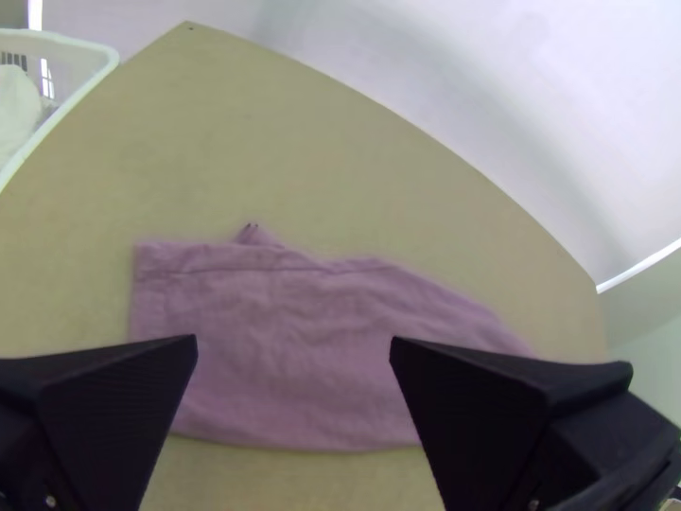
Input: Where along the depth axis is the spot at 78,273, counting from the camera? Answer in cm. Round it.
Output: Approx. 19cm
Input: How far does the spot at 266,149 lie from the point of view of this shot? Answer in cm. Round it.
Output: Approx. 33cm
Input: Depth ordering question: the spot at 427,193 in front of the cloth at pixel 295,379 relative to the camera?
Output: No
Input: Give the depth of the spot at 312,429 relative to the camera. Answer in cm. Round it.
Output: Approx. 23cm
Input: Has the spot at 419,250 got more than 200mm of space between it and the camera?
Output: Yes
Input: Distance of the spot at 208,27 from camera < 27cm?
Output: No
